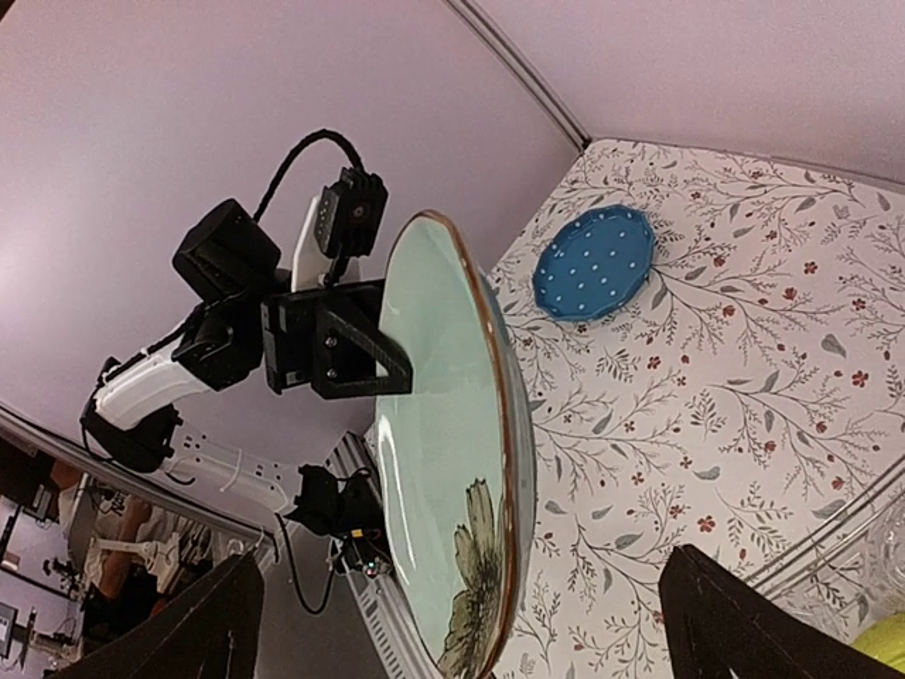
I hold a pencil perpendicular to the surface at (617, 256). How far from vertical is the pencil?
1°.

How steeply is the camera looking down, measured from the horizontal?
34°.

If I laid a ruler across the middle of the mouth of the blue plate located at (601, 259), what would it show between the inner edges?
17.8 cm.

